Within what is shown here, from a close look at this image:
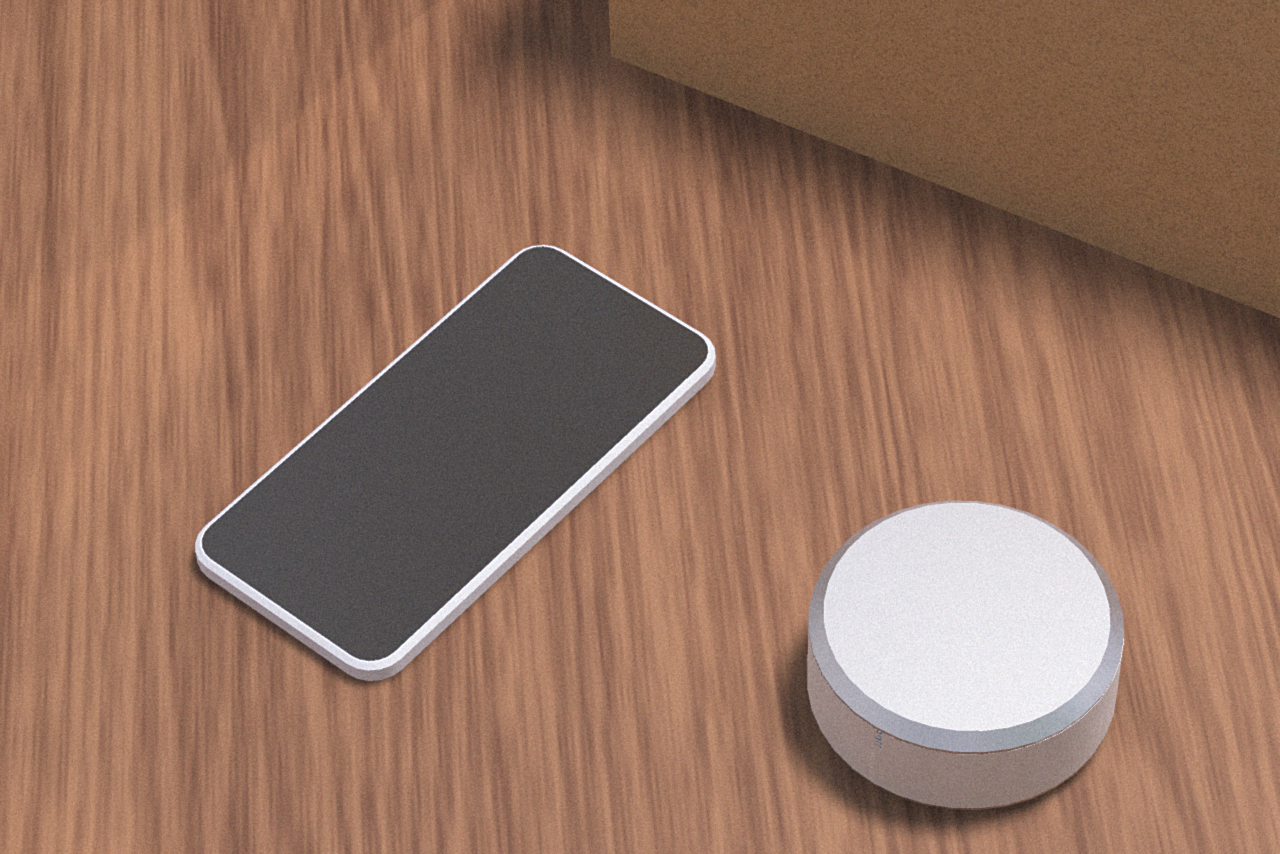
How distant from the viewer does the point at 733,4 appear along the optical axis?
1110mm

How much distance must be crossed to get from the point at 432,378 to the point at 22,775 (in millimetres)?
172

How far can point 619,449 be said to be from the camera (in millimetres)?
1043

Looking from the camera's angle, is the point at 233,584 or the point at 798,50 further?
the point at 798,50

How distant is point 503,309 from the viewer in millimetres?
1078

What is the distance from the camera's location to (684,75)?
1146 mm

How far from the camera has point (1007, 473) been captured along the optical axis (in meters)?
1.043

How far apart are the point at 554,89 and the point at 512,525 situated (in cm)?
18.5

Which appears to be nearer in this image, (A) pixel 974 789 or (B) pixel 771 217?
(A) pixel 974 789

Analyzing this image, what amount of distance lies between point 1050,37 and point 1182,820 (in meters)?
0.236

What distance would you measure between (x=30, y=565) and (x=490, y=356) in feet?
0.486

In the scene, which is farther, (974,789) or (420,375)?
(420,375)

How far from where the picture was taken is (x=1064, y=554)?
3.211 ft

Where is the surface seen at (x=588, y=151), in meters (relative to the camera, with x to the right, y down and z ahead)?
(-0.016, -0.087, 1.131)

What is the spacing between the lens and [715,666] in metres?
1.001

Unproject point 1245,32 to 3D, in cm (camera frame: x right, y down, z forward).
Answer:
(16.9, -11.0, 100.5)

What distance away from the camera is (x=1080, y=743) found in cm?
95.9
